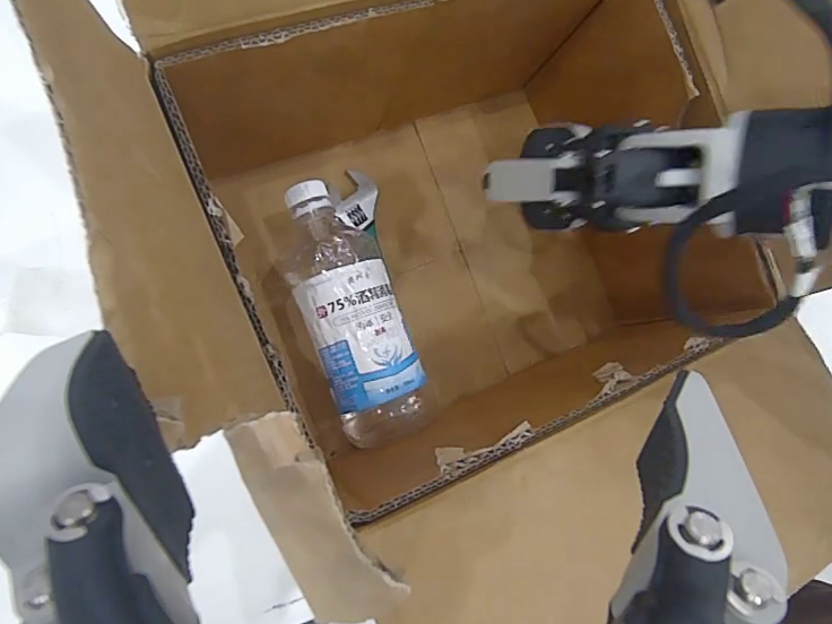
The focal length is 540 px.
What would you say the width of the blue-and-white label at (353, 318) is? 5.9 cm
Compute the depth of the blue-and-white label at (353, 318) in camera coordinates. 34.7 cm
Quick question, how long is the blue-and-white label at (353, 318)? 9.1 cm
